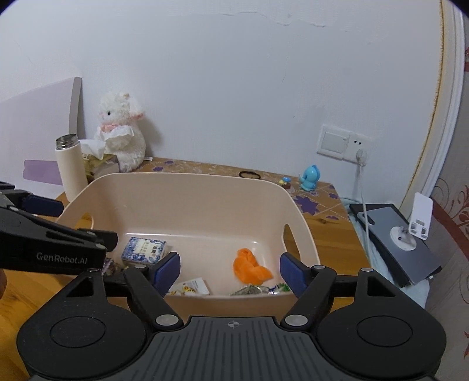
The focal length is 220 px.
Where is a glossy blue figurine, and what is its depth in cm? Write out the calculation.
Pixel: (311, 176)
Opposite edges: (304, 190), (314, 164)
Size in pixels = √((314 - 304)² + (190 - 164)²) = 28 px
True size ≈ 7.6 cm
Distance = focal length × true size / size in pixels = 220 × 7.6 / 28 = 59.7 cm
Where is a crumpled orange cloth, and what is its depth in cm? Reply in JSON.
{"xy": [251, 268], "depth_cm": 30.8}
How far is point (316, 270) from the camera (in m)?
0.10
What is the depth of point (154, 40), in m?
0.46
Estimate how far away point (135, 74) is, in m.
0.52
